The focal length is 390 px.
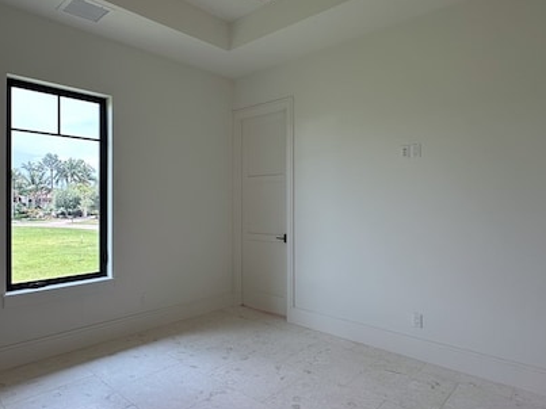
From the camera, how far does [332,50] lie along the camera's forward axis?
12.7 feet

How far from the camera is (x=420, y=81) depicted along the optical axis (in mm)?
3324

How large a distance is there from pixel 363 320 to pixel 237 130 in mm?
2610

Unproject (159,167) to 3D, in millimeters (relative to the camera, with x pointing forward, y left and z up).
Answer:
(4120, 1230, 411)

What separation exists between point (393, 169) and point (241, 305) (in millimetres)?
2550

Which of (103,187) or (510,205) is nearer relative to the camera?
(510,205)

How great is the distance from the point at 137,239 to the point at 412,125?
2.84 meters

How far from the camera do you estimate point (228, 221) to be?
493 cm

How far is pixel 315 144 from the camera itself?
407 cm

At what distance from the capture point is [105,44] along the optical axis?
3554 millimetres

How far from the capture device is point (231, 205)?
4.95 metres

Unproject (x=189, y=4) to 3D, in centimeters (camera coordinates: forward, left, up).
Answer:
(347, 79, 188)

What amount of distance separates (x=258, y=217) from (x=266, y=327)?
4.13ft

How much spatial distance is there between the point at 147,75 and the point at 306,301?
290cm

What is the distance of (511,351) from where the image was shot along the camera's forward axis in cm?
302

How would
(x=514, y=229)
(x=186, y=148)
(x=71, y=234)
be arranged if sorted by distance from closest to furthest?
(x=514, y=229) < (x=71, y=234) < (x=186, y=148)

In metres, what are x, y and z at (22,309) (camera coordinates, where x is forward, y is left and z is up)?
(3.18, 2.05, -0.85)

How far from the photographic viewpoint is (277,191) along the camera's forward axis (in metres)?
4.57

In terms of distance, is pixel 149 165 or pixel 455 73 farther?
pixel 149 165

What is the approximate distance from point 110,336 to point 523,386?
3.39 meters

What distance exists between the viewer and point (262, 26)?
359 centimetres

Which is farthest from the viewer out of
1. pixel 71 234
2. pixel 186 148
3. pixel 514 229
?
pixel 186 148

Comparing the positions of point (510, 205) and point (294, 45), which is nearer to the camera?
point (510, 205)
